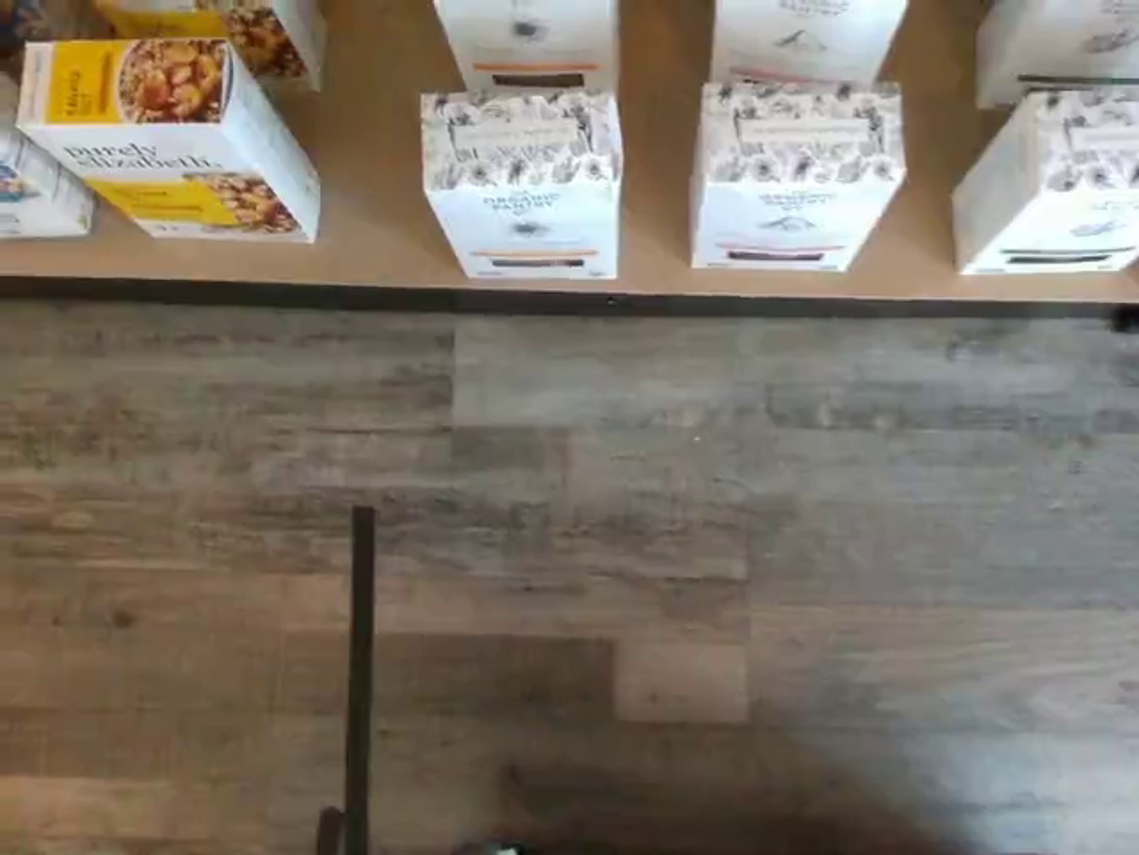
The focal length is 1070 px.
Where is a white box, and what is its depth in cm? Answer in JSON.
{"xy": [520, 168], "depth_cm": 66.5}
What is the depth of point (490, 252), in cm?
77.9
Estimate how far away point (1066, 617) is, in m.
0.853
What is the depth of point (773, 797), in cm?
83.8
